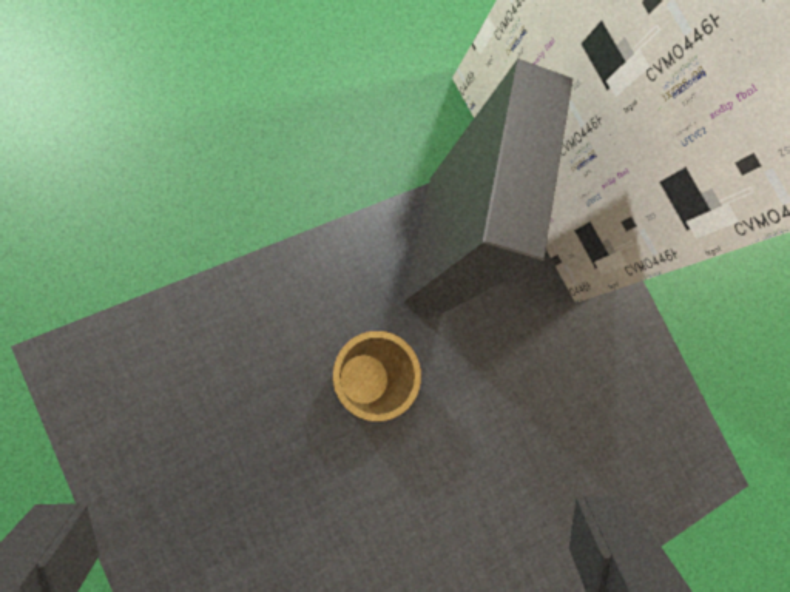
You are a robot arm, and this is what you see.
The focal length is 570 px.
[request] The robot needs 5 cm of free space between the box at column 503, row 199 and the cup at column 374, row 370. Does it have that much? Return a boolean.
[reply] false
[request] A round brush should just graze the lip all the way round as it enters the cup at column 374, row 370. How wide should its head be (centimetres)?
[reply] 4 cm
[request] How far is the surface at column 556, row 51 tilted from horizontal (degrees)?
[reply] 90 degrees
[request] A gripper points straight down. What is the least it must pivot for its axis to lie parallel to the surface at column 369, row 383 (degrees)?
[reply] 90 degrees
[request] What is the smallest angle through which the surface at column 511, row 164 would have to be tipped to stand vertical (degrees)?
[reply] 90 degrees
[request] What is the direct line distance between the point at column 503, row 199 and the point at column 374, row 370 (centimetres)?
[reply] 15 cm
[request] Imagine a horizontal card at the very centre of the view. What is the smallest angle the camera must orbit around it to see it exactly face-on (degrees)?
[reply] 17 degrees
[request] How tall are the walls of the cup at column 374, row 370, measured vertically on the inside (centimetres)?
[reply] 4 cm
